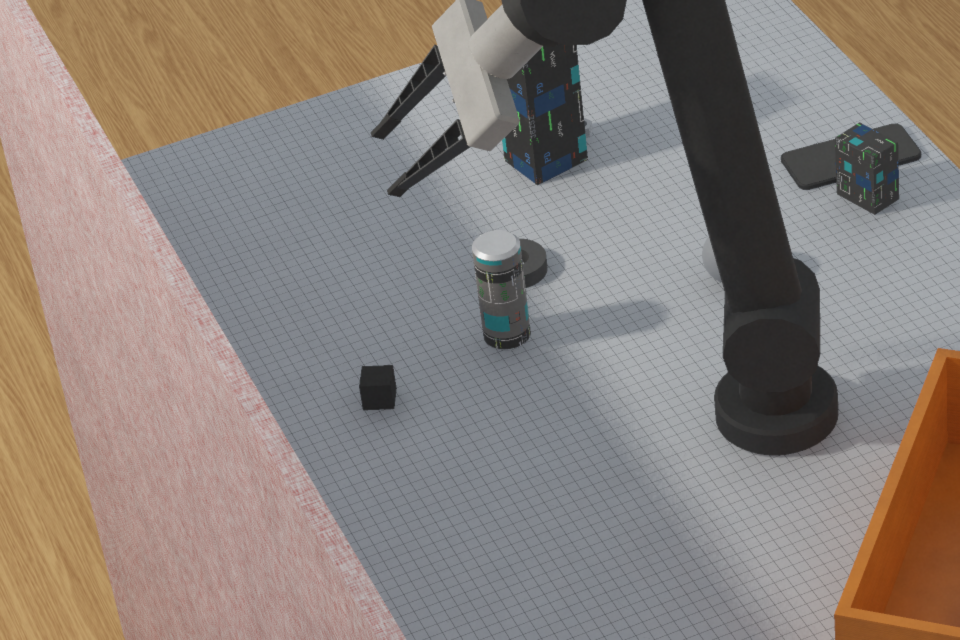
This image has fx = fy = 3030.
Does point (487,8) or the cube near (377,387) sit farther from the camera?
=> point (487,8)
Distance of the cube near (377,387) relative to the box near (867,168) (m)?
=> 0.6
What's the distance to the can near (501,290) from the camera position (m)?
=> 3.3
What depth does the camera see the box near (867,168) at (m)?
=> 3.4
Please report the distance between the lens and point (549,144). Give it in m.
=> 3.6
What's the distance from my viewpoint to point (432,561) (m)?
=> 3.1
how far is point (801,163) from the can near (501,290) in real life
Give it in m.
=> 0.5
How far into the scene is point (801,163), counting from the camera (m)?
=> 3.6
